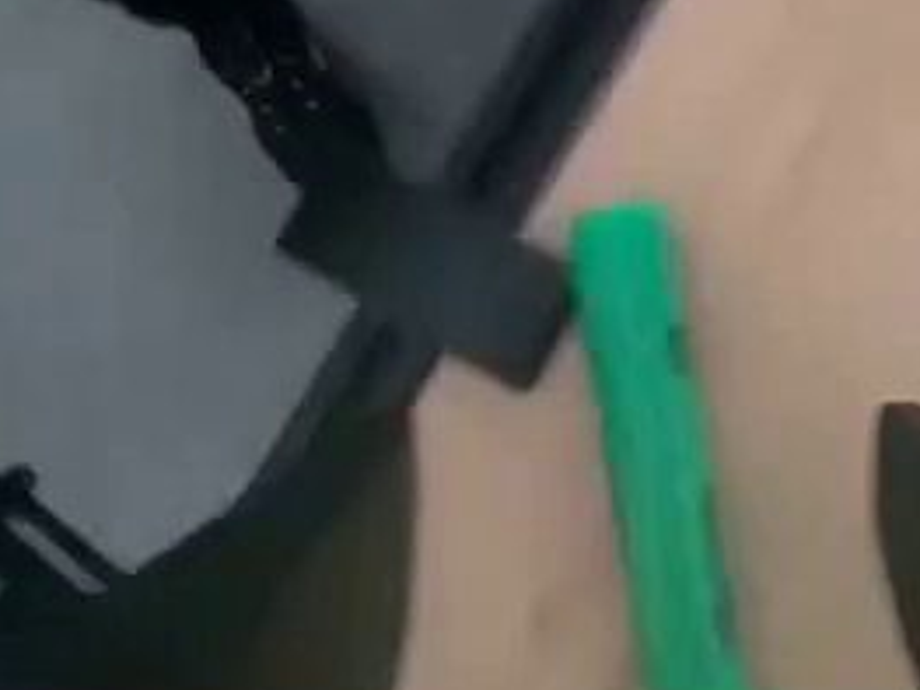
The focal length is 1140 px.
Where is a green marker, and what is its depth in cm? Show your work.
Position in the image: (669, 537)
Endpoints: (618, 556), (718, 539)
Size in pixels = √((718 − 618)² + (556 − 539)²) = 101 px
Actual size ≈ 1.6 cm
Depth = focal length × actual size ÷ size in pixels = 1140 × 1.6 ÷ 101 = 18.1 cm
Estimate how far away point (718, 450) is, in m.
0.192
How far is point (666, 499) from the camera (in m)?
0.184
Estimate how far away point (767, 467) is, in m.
0.190
